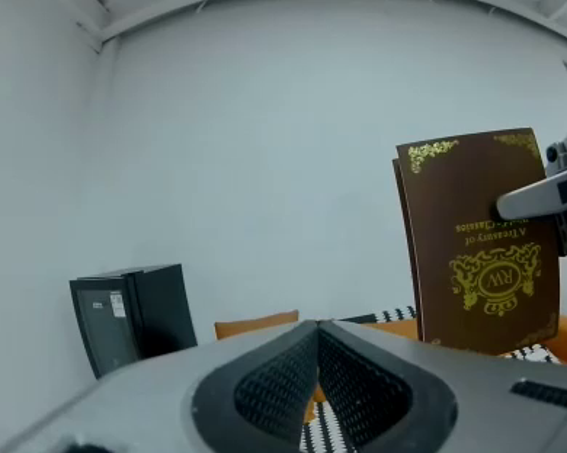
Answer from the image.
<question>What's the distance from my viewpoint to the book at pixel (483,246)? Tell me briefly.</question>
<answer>The book at pixel (483,246) lies at roughly 164 millimeters from the camera.</answer>
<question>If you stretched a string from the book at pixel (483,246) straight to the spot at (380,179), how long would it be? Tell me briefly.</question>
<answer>The distance separating the book at pixel (483,246) and the spot at (380,179) is roughly 894 millimeters.</answer>
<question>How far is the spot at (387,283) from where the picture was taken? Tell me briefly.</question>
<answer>The estimated depth of the spot at (387,283) from the camera is 989 millimeters.</answer>
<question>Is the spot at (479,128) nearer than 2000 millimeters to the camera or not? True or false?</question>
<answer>true</answer>
